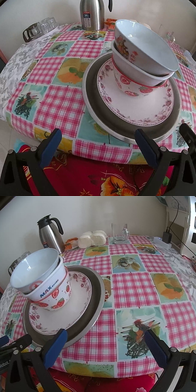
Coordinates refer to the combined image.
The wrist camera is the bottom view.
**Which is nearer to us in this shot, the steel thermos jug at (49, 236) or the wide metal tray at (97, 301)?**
The wide metal tray is the nearer one.

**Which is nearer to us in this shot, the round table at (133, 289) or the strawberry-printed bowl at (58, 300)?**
The strawberry-printed bowl is the nearer one.

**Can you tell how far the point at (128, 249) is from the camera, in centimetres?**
Around 37.7 centimetres.

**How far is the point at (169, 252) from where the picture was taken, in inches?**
I'd estimate 13.5 inches.

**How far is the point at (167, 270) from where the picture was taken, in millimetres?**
Looks like 267 millimetres.

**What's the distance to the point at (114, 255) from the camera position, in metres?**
Somewhere near 0.363 metres.

